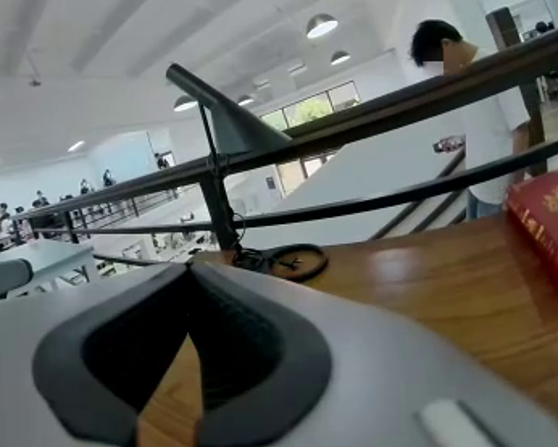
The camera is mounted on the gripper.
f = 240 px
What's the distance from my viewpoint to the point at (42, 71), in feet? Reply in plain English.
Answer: The distance between the lens and the point at (42, 71) is 8.6 ft.
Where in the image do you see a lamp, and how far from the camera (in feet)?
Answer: (239, 128), 1.6 ft
